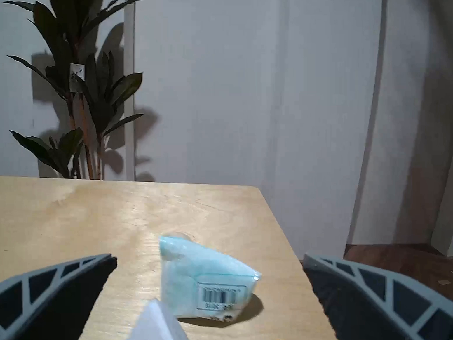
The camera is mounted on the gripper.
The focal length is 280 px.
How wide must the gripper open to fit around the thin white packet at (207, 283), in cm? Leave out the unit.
7.3
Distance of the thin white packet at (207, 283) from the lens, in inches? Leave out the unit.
8.5
